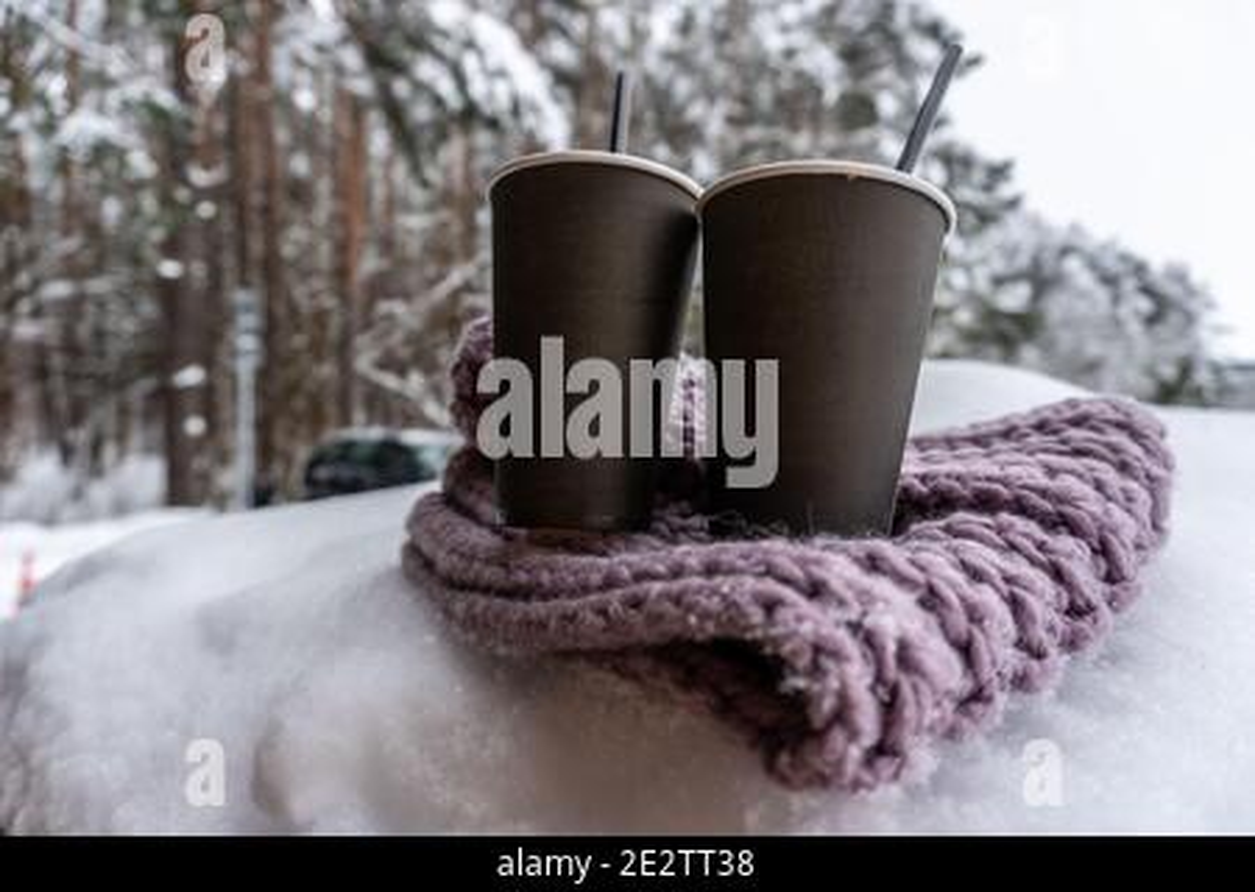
how long the black paper cup at (598, 305) is (centimeters)?
14.3
How wide is the drinking straw at (930, 110), for grasping purposes (centimeters)?
0.7
Camera-to-drinking straw at (930, 110) range (centimeters)?
47.8
